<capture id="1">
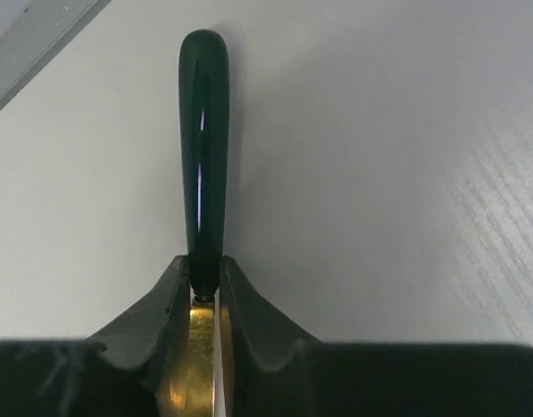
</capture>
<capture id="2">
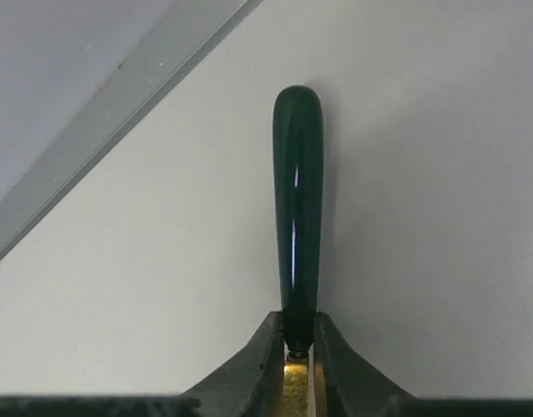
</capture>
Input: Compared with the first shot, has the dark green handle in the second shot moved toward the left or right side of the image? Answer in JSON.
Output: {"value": "right"}
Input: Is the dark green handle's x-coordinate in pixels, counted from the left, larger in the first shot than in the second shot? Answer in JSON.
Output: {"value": "no"}
